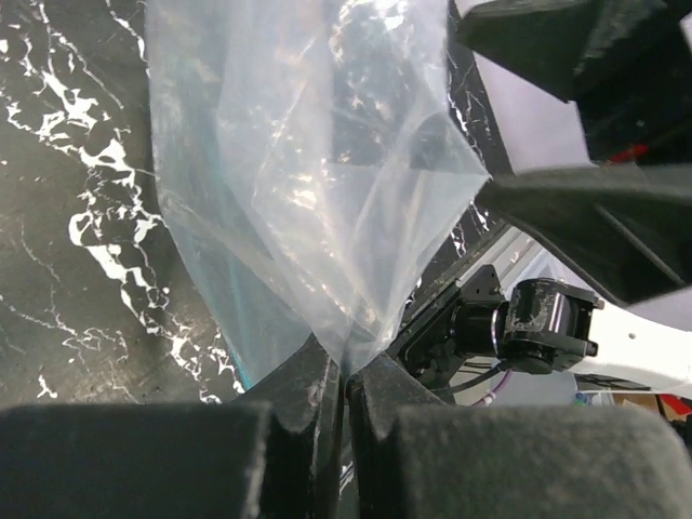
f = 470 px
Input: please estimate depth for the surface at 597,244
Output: 16.8 cm
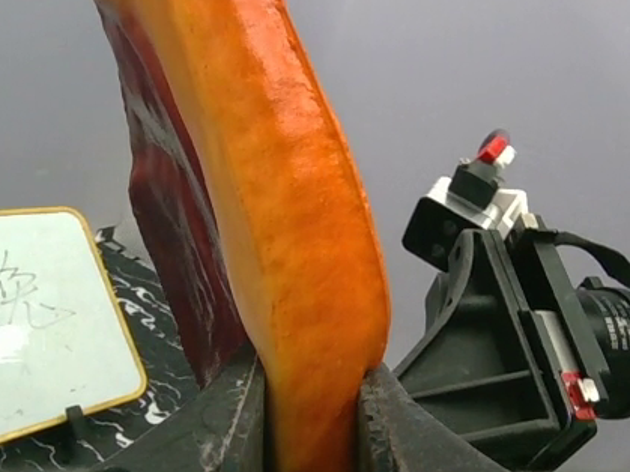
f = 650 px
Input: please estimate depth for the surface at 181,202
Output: 14.7 cm
